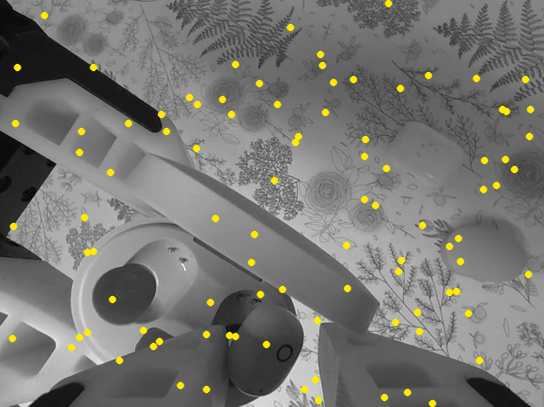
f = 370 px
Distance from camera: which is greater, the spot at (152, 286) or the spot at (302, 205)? the spot at (302, 205)
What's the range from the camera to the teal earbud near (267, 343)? ~8.4 cm
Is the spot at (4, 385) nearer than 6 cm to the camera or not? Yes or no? no
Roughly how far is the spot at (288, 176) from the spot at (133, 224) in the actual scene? ~27.0 cm
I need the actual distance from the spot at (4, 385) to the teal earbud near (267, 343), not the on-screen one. ~6.2 cm
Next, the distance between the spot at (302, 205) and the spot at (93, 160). ~26.1 cm
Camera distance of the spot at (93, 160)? ~9.4 cm
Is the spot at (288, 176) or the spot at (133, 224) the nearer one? the spot at (133, 224)
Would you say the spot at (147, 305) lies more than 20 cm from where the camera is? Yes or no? no
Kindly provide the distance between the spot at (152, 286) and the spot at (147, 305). ~0.5 cm
